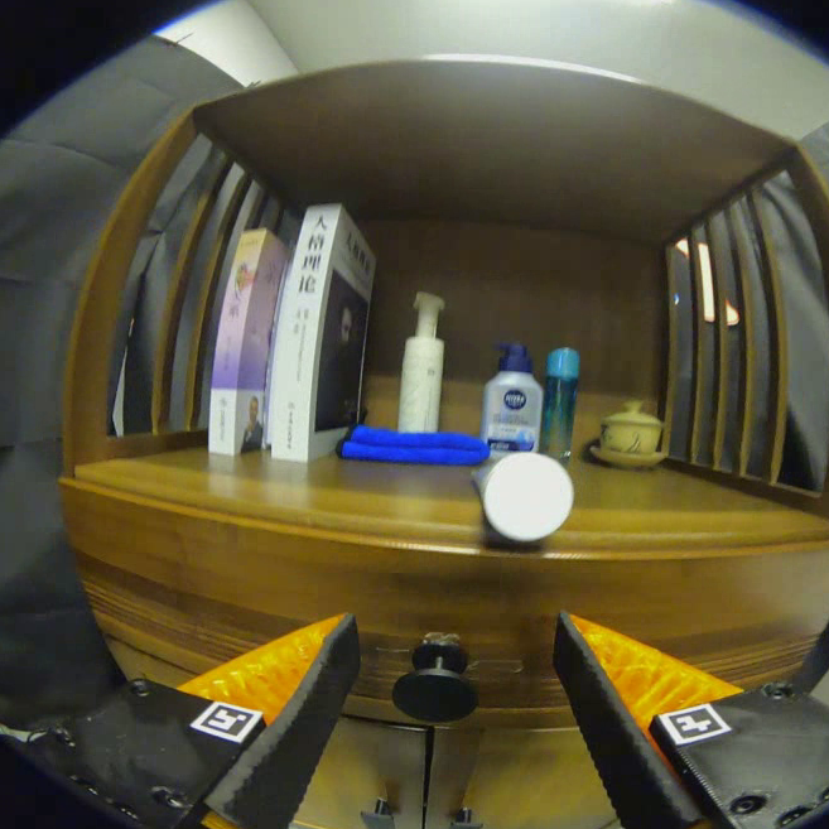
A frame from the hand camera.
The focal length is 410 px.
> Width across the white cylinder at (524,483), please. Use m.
0.038
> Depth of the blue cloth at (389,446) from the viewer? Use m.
0.366
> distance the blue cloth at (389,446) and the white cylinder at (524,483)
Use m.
0.220
